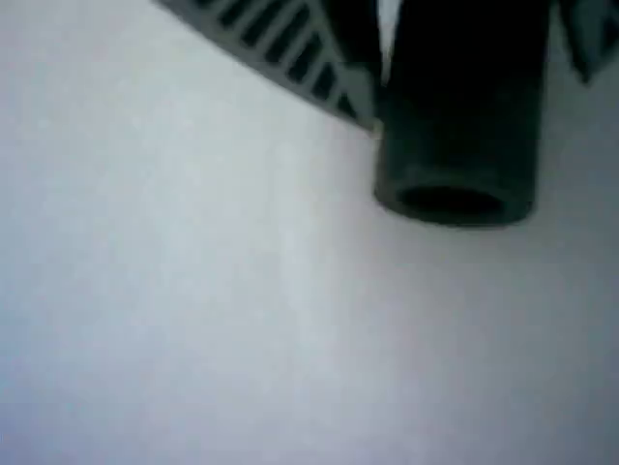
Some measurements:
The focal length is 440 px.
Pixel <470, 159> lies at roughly 3.5 inches from the camera.
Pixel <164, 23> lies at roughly 5.7 inches from the camera.
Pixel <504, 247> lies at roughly 5.8 inches from the camera.
